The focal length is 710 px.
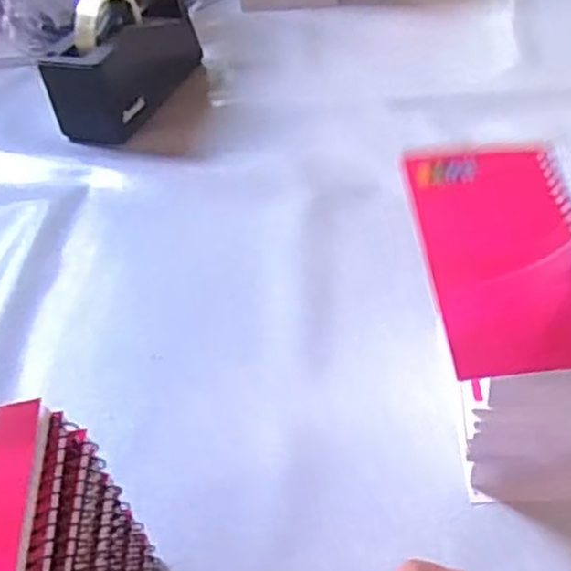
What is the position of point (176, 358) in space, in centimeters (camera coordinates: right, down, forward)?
(-7.8, 5.3, 51.3)

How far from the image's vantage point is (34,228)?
0.636 meters

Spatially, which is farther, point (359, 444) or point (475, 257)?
point (359, 444)

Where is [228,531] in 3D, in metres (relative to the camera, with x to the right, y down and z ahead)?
(-0.032, 0.139, 0.402)

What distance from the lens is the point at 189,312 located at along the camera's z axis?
0.547 metres

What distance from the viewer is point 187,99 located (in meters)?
0.793

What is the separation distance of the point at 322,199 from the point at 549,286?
1.071 feet

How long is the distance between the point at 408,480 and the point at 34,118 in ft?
1.975

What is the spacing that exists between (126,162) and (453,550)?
1.585ft

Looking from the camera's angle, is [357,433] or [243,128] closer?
[357,433]

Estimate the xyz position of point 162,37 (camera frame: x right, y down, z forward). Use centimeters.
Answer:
(-13.4, -27.0, 77.7)

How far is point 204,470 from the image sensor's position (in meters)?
0.435

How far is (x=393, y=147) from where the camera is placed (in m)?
0.651

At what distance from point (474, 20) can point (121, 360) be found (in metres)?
0.603

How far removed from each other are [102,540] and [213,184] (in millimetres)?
411

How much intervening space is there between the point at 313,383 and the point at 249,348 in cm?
5.9

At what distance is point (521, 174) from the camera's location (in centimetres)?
36.2

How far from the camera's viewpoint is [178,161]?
70.5cm

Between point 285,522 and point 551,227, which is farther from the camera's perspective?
point 285,522

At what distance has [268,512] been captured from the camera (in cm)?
40.9

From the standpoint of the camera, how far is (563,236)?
33.6 cm

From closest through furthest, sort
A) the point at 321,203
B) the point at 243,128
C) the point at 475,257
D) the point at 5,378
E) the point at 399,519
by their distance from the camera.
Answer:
1. the point at 475,257
2. the point at 399,519
3. the point at 5,378
4. the point at 321,203
5. the point at 243,128

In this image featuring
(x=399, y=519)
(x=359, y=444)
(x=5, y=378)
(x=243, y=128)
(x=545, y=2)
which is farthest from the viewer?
(x=545, y=2)
